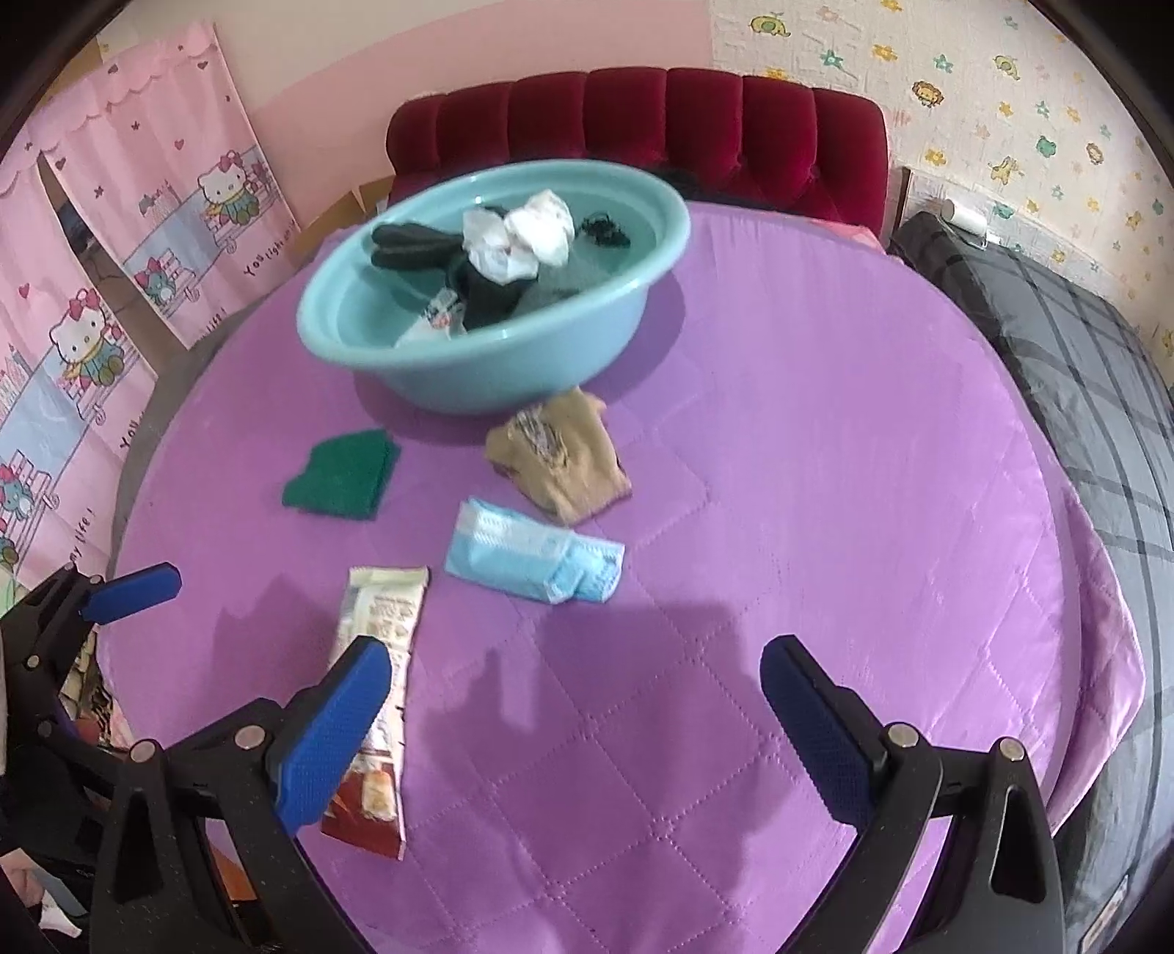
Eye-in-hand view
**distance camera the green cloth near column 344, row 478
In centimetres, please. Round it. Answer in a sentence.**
The green cloth near column 344, row 478 is at a depth of 27 cm.

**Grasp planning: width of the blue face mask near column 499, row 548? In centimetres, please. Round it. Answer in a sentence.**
For the blue face mask near column 499, row 548, the width is 4 cm.

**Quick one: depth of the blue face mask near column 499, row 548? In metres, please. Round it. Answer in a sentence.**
Relative to the camera, the blue face mask near column 499, row 548 sits at a depth of 0.21 m.

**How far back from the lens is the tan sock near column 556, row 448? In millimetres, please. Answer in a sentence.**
The distance between the lens and the tan sock near column 556, row 448 is 224 mm.

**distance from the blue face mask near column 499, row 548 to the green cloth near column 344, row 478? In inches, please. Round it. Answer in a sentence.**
The segment joining the blue face mask near column 499, row 548 and the green cloth near column 344, row 478 has a length of 5 in.

